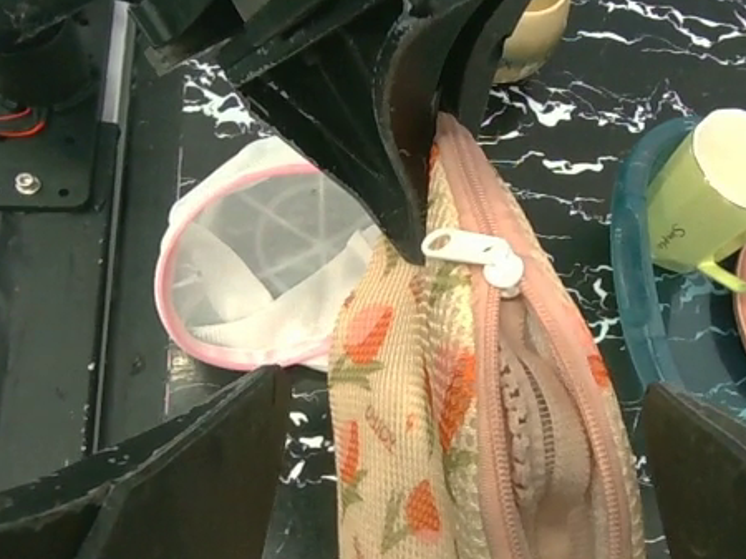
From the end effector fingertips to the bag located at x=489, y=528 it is 4.2 centimetres.
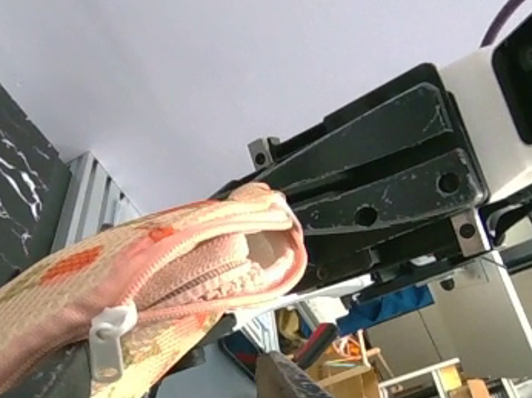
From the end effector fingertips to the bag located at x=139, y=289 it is 2.1 centimetres.
